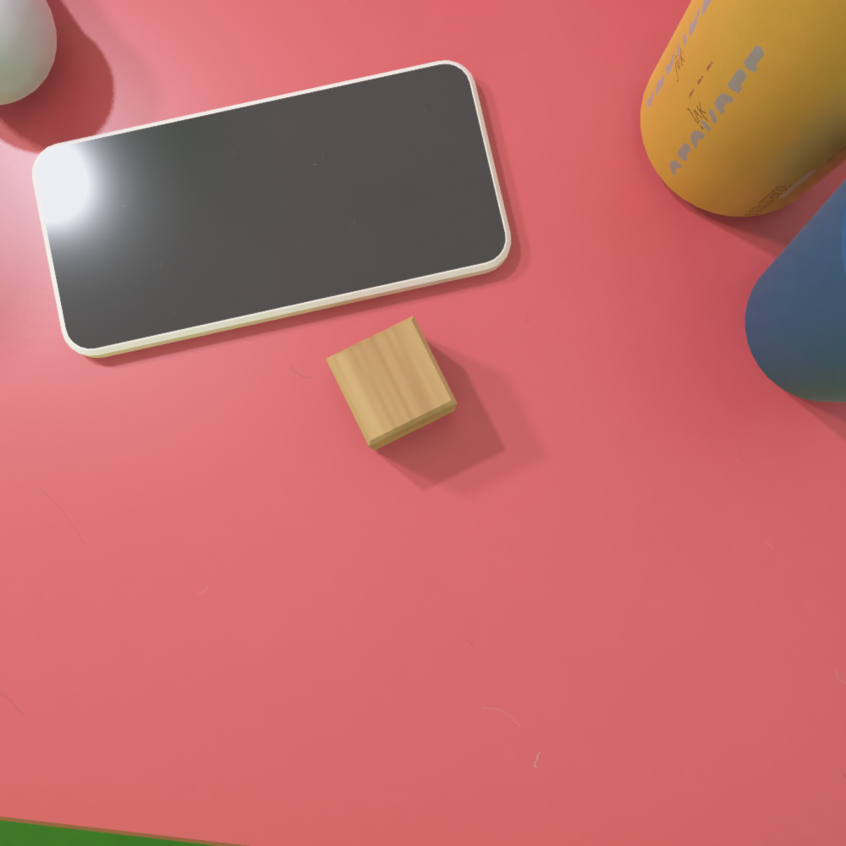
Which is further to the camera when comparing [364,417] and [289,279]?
[289,279]

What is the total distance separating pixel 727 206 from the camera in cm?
29.2

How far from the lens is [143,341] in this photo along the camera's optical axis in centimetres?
29.6

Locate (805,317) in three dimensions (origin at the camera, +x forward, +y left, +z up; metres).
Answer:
(0.241, -0.102, 0.028)

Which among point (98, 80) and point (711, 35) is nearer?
point (711, 35)

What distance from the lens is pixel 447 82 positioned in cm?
30.2

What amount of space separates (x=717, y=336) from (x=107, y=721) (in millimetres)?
237

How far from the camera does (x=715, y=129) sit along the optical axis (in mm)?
253

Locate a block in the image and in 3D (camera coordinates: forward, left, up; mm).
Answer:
(392,383), at (272, 9, 12)

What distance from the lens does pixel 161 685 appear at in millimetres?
294

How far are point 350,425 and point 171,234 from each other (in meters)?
0.086

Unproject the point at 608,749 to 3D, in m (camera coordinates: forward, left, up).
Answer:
(0.292, -0.060, -0.105)

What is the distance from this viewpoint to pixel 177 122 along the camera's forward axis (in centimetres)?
30.1

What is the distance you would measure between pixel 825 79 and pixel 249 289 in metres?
0.177

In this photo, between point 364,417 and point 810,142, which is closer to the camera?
point 810,142

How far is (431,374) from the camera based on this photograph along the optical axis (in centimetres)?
27.2

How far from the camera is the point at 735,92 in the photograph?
0.765ft
